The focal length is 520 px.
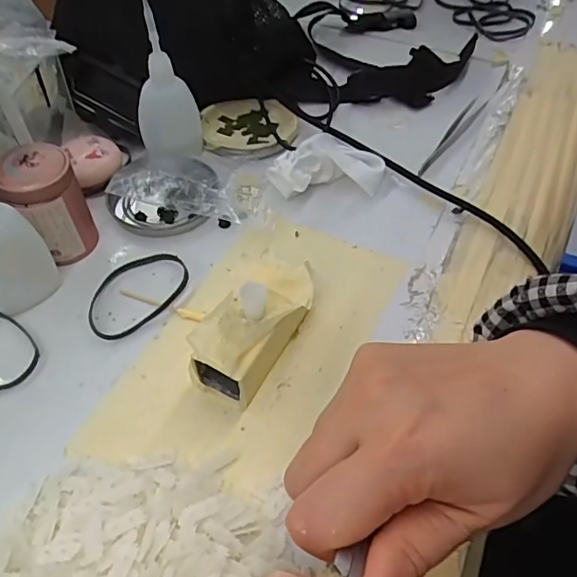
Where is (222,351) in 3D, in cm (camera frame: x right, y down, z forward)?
(-3.3, 3.2, 26.2)

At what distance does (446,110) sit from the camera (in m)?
0.461

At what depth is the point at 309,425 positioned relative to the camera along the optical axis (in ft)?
0.902

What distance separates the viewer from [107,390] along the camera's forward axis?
0.289 meters

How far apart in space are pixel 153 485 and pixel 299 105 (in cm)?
34.7

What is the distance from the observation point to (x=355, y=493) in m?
0.163

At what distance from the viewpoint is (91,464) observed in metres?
0.259

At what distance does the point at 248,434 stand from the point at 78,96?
33.5 cm

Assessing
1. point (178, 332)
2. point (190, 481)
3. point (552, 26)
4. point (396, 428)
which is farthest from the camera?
point (552, 26)

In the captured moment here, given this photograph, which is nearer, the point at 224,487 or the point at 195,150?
the point at 224,487

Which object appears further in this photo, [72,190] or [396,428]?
[72,190]

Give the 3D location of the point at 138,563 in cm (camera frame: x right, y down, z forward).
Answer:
(-6.2, 11.4, 21.7)

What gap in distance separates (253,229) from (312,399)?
127mm

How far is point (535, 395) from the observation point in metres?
0.184

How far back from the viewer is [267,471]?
0.847 feet

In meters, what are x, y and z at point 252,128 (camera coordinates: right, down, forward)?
(-0.031, -0.135, 0.441)

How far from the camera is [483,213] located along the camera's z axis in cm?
36.1

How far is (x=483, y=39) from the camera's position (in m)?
0.517

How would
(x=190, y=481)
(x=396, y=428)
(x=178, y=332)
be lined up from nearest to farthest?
(x=396, y=428), (x=190, y=481), (x=178, y=332)

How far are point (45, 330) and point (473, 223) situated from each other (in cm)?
28.7

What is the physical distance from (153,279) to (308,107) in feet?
0.734

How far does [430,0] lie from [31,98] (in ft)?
1.543

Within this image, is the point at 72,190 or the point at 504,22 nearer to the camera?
the point at 72,190
